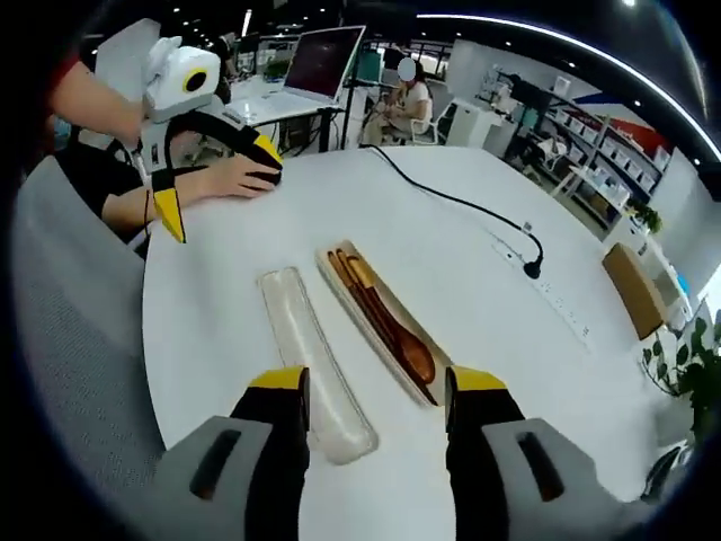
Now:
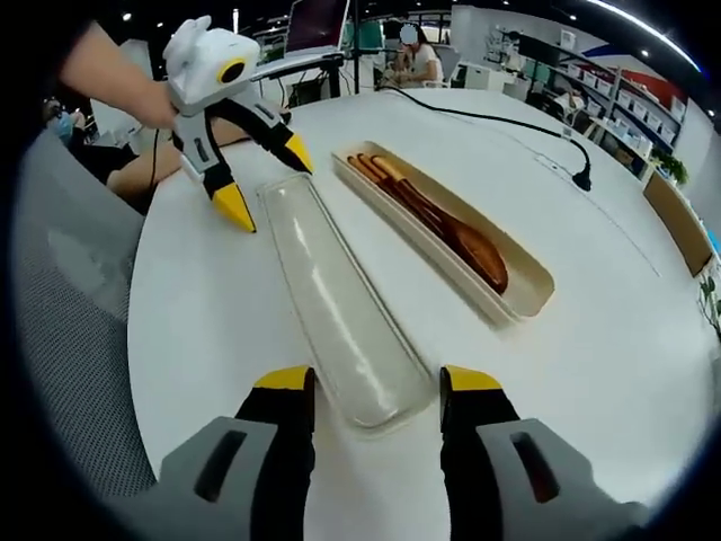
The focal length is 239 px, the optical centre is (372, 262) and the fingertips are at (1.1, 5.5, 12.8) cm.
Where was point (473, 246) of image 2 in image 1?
[413, 350]
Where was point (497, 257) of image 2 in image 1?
[430, 359]
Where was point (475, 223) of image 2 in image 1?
[418, 334]
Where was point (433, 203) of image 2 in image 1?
[389, 312]
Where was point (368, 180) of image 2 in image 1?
[342, 283]
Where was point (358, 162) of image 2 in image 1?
[337, 260]
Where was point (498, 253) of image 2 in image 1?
[431, 356]
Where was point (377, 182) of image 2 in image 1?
[350, 286]
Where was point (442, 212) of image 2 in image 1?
[395, 322]
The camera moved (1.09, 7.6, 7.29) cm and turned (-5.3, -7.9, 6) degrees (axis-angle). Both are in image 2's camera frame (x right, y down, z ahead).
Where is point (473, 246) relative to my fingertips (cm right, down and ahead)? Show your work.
In image 1: (413, 350)
Lens distortion: too large to triangulate
Depth ≈ 15.2 cm
Right of the camera ≈ 6.9 cm
Down from the camera ≈ -1.1 cm
Offset = (right, down, depth) − fingertips = (6.9, -1.1, 15.2) − (1.1, 5.5, 12.8) = (5.8, -6.6, 2.4) cm
Would closing now pinch that exact spot? no
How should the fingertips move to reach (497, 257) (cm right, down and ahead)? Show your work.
In image 1: (430, 359)
Lens distortion: too large to triangulate
Depth ≈ 15.1 cm
Right of the camera ≈ 8.7 cm
Down from the camera ≈ -0.4 cm
Offset = (right, down, depth) − fingertips = (8.7, -0.4, 15.1) − (1.1, 5.5, 12.8) = (7.6, -5.9, 2.3) cm
Would closing now pinch that exact spot? no
